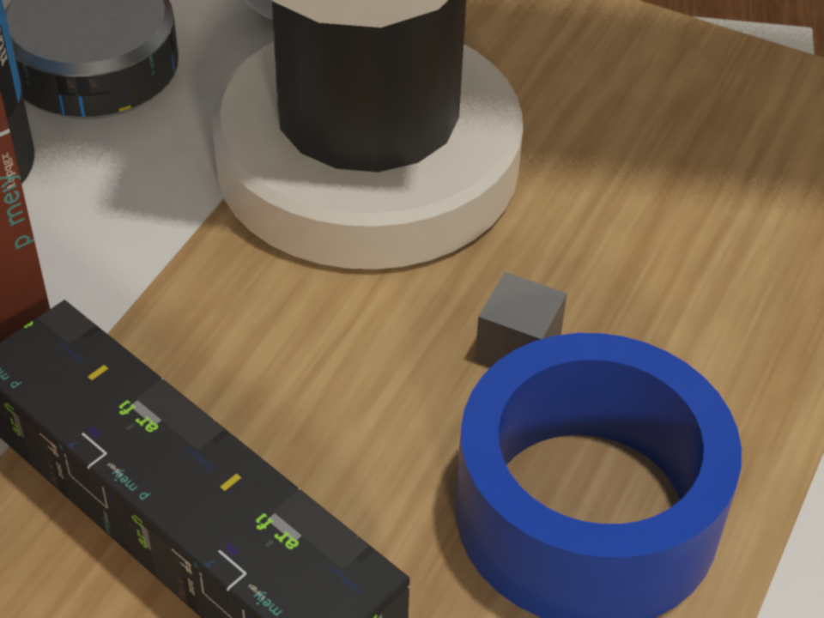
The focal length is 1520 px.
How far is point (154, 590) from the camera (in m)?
0.57
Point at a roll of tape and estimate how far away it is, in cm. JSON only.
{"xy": [623, 411], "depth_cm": 60.7}
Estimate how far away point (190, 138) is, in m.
0.74
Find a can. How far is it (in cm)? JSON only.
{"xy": [93, 54], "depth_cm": 72.7}
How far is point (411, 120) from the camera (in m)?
0.66
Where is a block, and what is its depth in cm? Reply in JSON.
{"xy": [517, 318], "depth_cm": 62.8}
